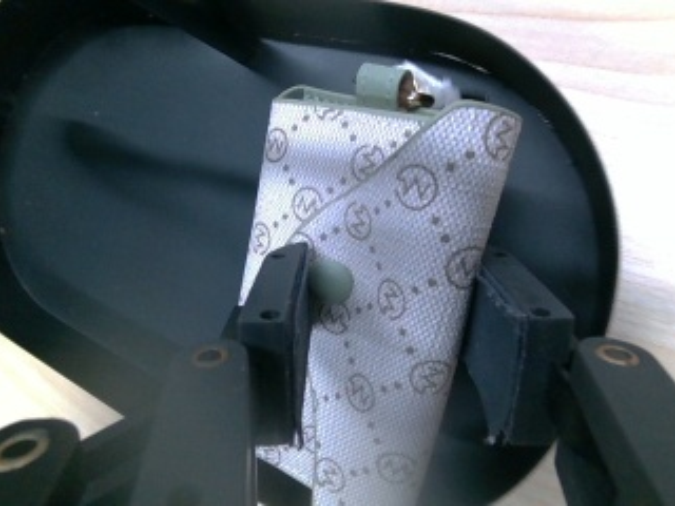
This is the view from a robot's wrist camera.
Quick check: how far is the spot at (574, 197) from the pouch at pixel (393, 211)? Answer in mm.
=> 77
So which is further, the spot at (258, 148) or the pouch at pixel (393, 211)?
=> spot at (258, 148)
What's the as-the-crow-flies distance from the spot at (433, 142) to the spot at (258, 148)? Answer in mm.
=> 112
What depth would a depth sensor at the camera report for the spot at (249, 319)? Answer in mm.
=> 71
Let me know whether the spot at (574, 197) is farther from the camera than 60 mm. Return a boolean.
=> True
